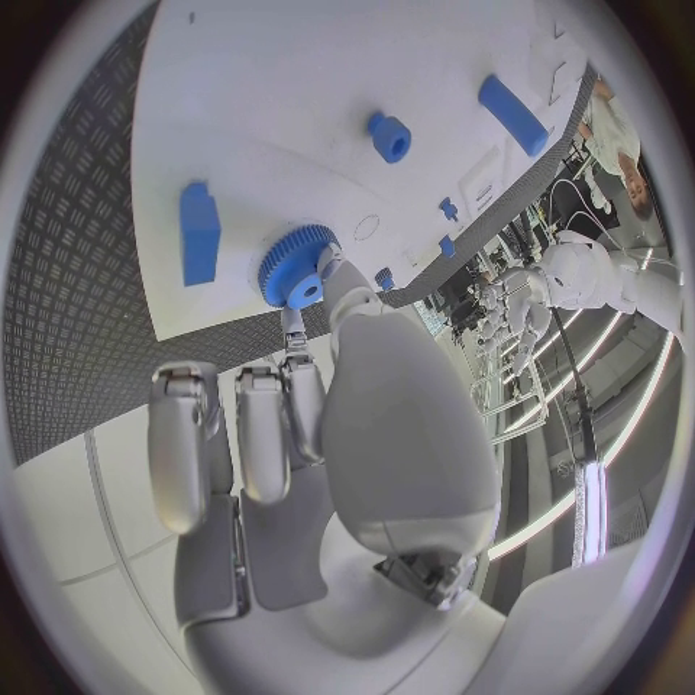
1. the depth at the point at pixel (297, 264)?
4.2 in or so.
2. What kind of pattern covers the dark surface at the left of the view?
The dark surface has a repeating pattern of small groups of short raised lines, like tread plate.
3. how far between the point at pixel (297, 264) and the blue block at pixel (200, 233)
approx 2.5 in
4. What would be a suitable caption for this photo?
A robotic hand grips a blue gear above a white table scattered with other blue parts.
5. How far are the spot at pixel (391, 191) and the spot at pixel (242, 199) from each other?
The distance is about 3.9 in.
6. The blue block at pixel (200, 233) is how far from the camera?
Somewhere near 1.8 in.
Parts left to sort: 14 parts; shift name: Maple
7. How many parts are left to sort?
14 parts
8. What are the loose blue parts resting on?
The loose blue parts are resting on a white tabletop.
